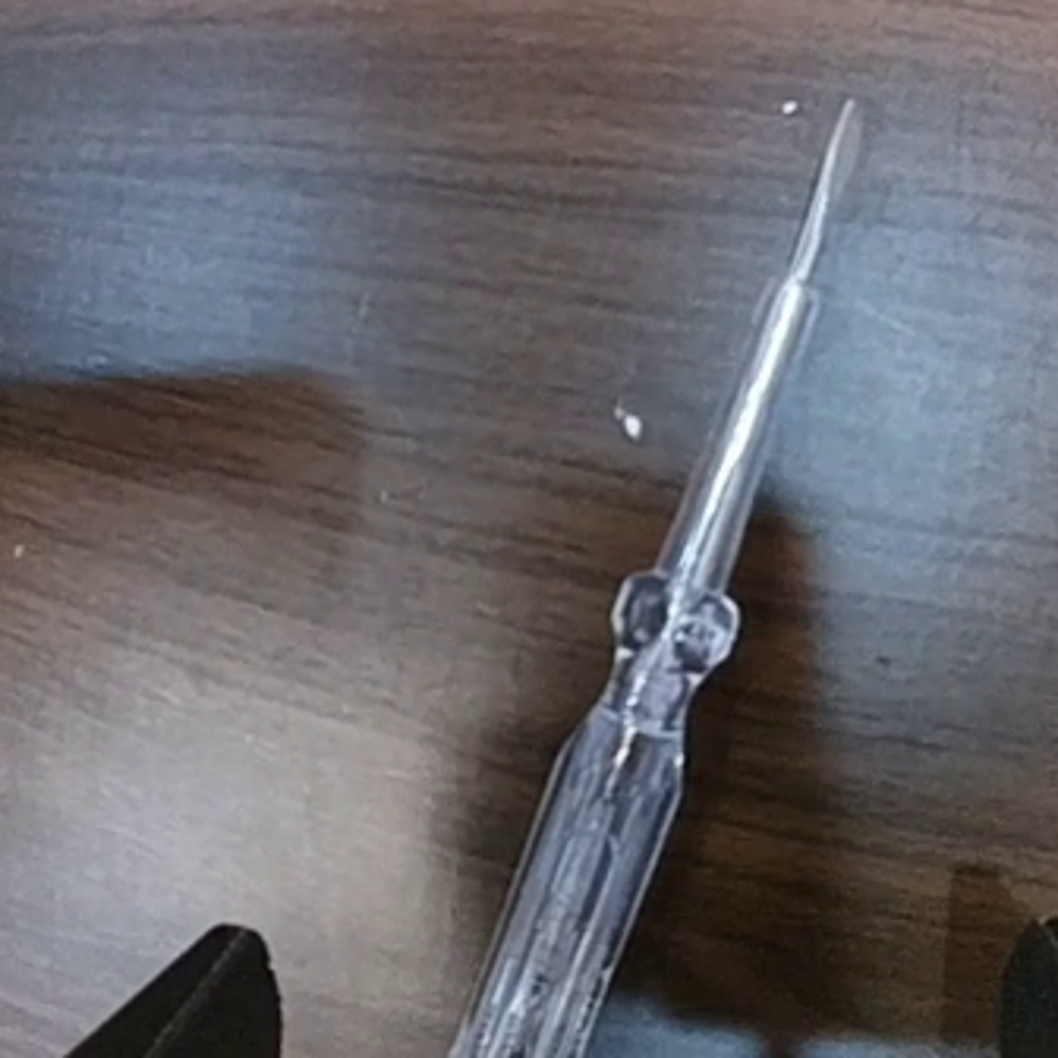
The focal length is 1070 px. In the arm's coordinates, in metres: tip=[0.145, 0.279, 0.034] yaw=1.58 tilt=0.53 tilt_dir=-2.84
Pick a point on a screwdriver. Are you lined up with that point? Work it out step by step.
Screwdriver: at (618, 776)
Spot straight below the gripper: (677, 903)
Error right in the picture: about -0.006 m
Error up in the picture: about 0.016 m
Picture right, in the arm's axes = (cos(yaw), sin(yaw)) = (cos(1.58), sin(1.58)) = (-0.009, 1.000)
Picture up, in the arm's axes = (-sin(yaw), cos(yaw)) = (-1.000, -0.009)
Move = error right * picture right + error up * picture up = -0.006 * (-0.009, 1.000) + 0.016 * (-1.000, -0.009) = (-0.016, -0.006) m
Goal = tip + move = (0.145, 0.279) + (-0.016, -0.006) = (0.129, 0.273) m
Distance to move = sqrt((-0.016)^2 + (-0.006)^2) = 0.017 m
Lined up (within 0.02 m)? 0.017 < 0.02, so yes
